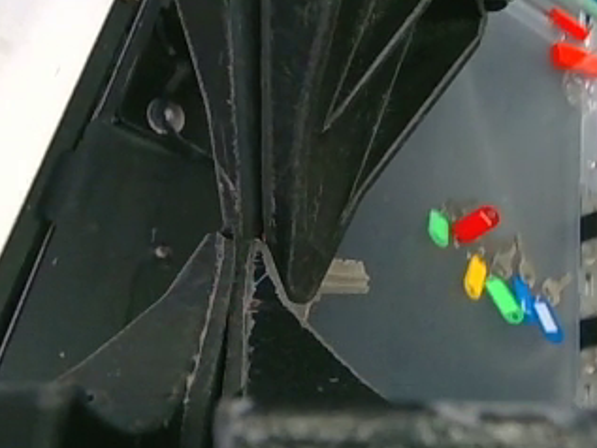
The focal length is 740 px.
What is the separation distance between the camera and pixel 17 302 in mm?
466

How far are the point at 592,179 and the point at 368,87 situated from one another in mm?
734

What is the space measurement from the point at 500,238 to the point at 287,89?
619 millimetres

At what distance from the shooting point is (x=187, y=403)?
74 millimetres

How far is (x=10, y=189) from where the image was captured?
1.585 ft

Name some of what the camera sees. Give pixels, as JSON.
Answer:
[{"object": "small silver key", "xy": [343, 275]}]

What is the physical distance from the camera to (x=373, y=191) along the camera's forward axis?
0.654 metres

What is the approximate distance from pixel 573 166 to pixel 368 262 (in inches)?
12.89

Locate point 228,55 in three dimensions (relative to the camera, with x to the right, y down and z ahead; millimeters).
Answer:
(-13, -32, 139)

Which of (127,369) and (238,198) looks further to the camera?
(238,198)

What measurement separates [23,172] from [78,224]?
51 mm

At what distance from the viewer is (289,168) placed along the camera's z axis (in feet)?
0.467

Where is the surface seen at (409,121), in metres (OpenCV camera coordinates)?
(0.025, -0.023, 0.167)

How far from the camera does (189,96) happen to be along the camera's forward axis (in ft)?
1.861

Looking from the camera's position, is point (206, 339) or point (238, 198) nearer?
point (206, 339)

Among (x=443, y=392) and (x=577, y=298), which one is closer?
(x=443, y=392)

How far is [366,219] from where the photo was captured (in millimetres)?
638

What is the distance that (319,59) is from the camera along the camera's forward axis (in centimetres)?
13.3
